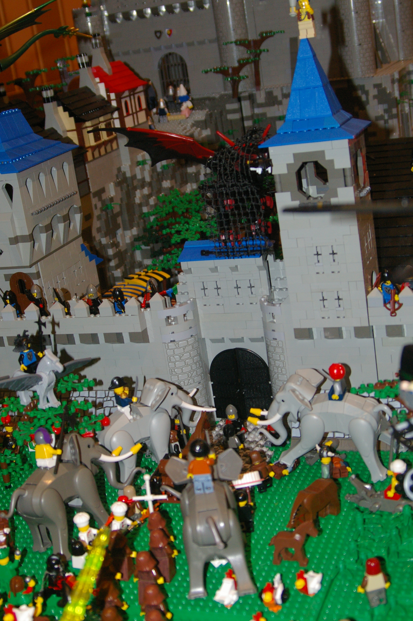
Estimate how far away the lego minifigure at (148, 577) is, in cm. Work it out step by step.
Edges: (147, 551), (141, 606)
True size ≈ 4.7 cm
Size in the image = √((147 - 141)² + (606 - 551)²) = 55 px
Focal length ≈ 980 px
Depth = focal length × true size / size in the image = 980 × 4.7 / 55 = 83.7 cm
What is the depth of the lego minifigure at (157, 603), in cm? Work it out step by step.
Edges: (156, 584), (156, 620)
True size ≈ 2.9 cm
Size in the image = 620 - 584 = 36 px
Depth = focal length × true size / size in the image = 980 × 2.9 / 36 = 78.9 cm
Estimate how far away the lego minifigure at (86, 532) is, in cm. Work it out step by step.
Edges: (75, 514), (91, 543)
True size ≈ 3.1 cm
Size in the image = √((91 - 75)² + (543 - 514)²) = 33 px
Depth = focal length × true size / size in the image = 980 × 3.1 / 33 = 92.1 cm
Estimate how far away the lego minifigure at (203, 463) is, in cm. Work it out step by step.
Edges: (203, 440), (200, 494)
True size ≈ 4.7 cm
Size in the image = √((203 - 200)² + (494 - 440)²) = 54 px
Depth = focal length × true size / size in the image = 980 × 4.7 / 54 = 85.3 cm
